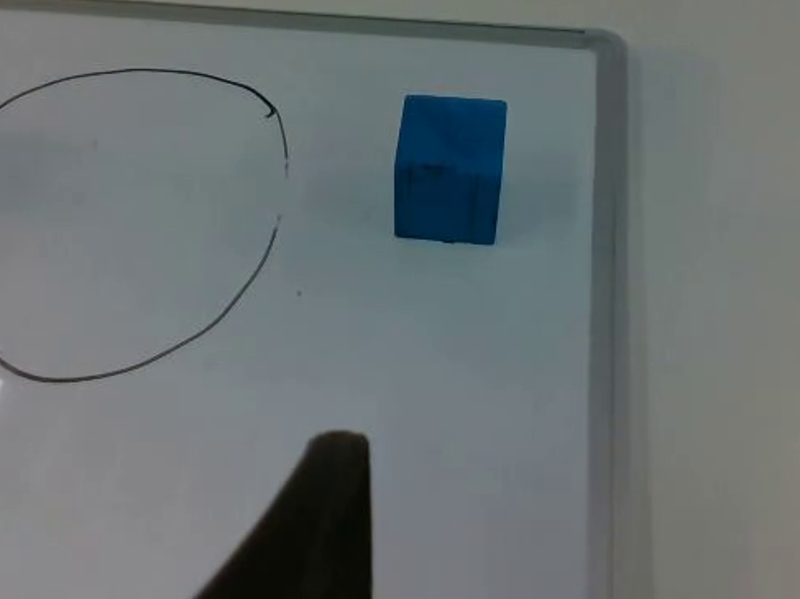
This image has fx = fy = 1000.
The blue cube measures 4.8 centimetres across.
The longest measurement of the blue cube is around 6.8 centimetres.
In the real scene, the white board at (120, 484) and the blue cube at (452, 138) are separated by 20.4 centimetres, point to point.
